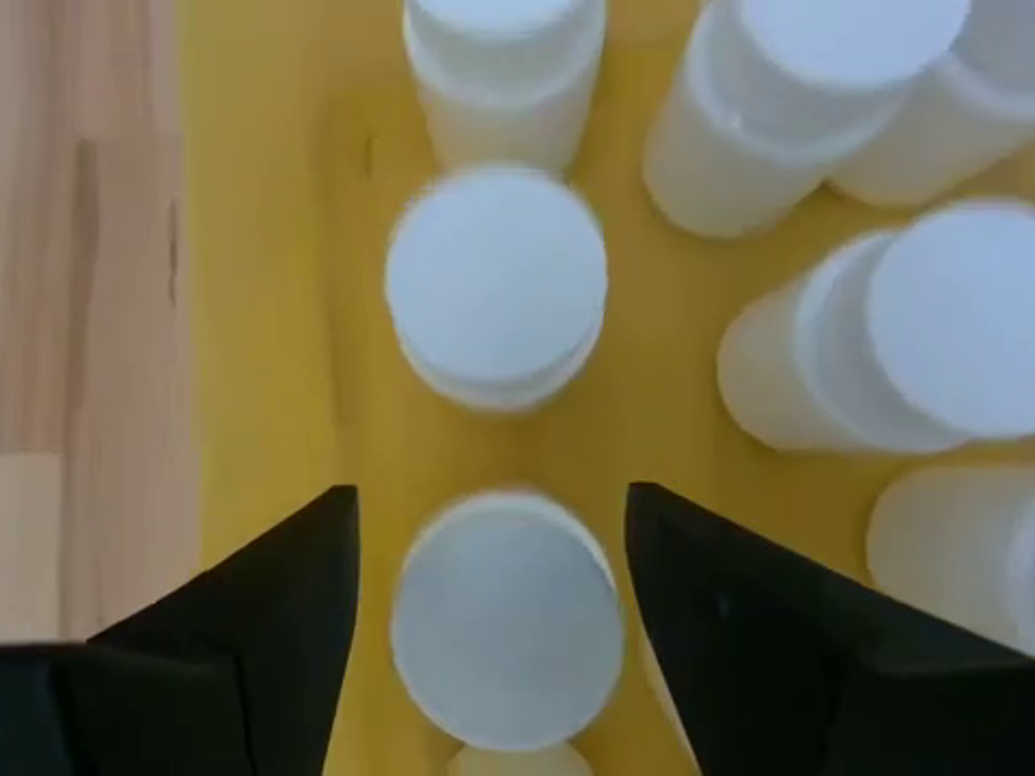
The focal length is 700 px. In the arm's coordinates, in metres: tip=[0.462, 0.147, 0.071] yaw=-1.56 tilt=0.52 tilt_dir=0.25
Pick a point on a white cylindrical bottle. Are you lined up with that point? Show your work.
White cylindrical bottle: pixel (501, 54)
Where the gripper would land: (501, 516)
Error right in the picture ≈ 0.001 m
Error up in the picture ≈ 0.078 m
Picture right, in the arm's axes = (cos(yaw), sin(yaw)) = (cos(-1.56), sin(-1.56)) = (0.011, -1.000)
Picture up, in the arm's axes = (-sin(yaw), cos(yaw)) = (1.000, 0.011)
Move = error right × picture right + error up × picture up = 0.001 × (0.011, -1.000) + 0.078 × (1.000, 0.011) = (0.078, 0.000) m
New position = tip + move = (0.462, 0.147) + (0.078, 0.000) = (0.540, 0.147) m
Length of the move = √(0.078² + 0.000²) = 0.078 m
Lined up (within 0.02 m)? 0.078 ≥ 0.02, so no
